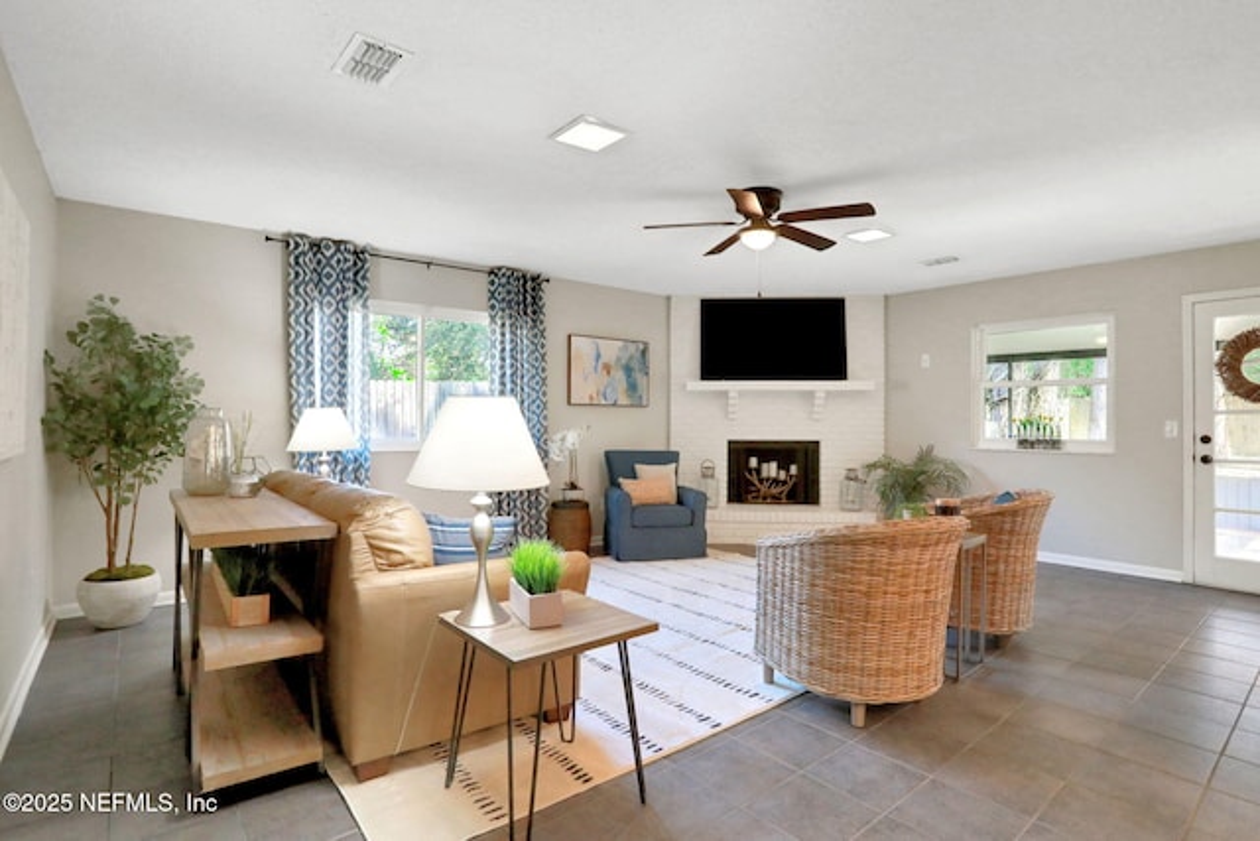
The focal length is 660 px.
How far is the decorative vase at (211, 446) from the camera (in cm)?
269.5
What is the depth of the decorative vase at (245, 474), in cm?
265.2
